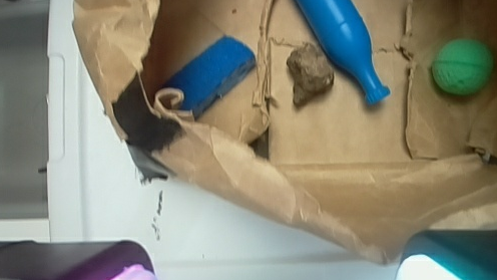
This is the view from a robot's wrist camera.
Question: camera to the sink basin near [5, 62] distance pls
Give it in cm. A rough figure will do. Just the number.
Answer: 30

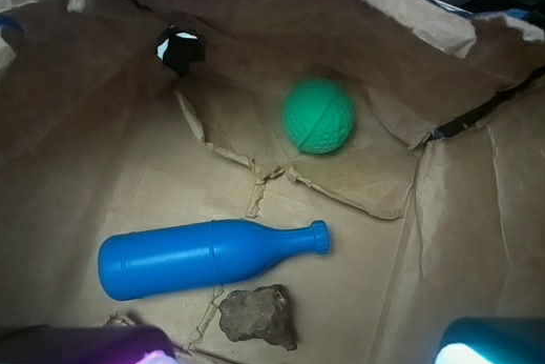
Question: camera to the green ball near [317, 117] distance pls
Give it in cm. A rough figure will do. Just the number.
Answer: 17

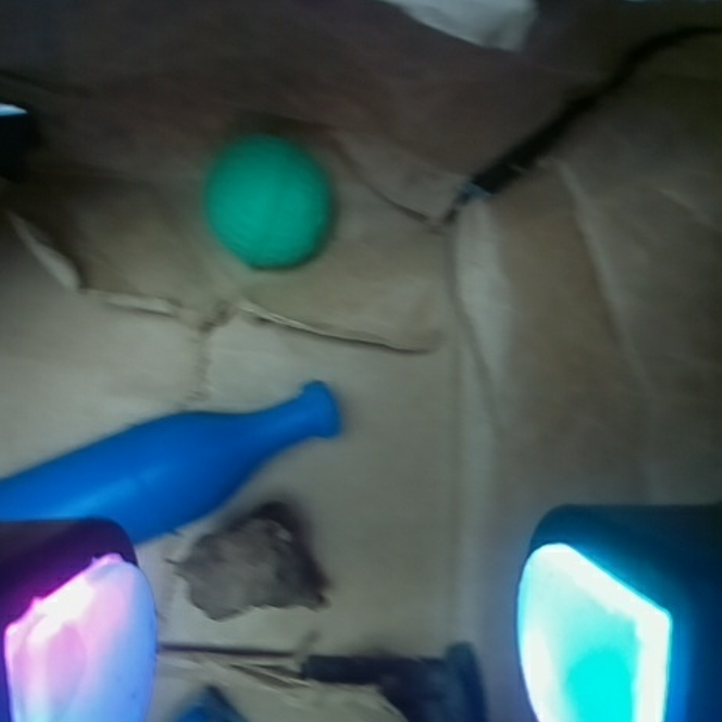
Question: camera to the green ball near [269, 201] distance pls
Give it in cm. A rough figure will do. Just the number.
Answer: 15

